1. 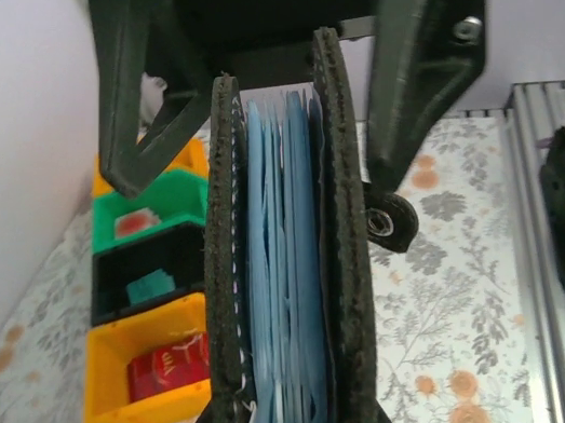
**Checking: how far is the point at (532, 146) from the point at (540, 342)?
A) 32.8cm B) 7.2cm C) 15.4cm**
A) 32.8cm

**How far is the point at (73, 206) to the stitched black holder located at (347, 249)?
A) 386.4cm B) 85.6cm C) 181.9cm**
B) 85.6cm

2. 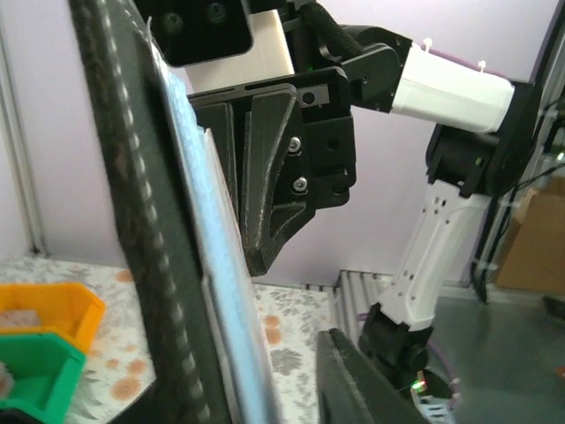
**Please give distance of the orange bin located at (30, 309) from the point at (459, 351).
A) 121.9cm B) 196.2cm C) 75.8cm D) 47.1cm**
C) 75.8cm

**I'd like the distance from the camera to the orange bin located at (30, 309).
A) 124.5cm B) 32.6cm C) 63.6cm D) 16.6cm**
C) 63.6cm

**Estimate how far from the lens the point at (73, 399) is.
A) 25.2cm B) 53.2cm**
B) 53.2cm

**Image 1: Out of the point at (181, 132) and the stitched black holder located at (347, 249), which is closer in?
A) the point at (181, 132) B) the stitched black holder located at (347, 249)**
B) the stitched black holder located at (347, 249)

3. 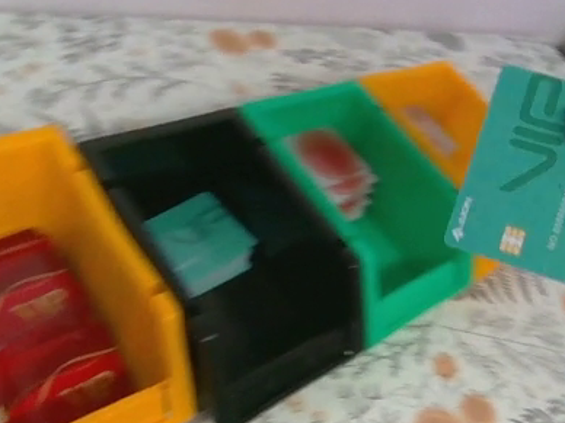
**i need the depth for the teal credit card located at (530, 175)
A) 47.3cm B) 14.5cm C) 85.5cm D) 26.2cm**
D) 26.2cm

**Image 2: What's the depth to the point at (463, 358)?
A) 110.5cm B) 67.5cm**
B) 67.5cm

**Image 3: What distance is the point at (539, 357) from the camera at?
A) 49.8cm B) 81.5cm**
A) 49.8cm

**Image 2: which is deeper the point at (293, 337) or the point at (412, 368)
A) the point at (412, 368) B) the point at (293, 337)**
B) the point at (293, 337)

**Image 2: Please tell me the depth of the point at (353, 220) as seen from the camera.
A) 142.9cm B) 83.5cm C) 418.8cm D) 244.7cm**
B) 83.5cm

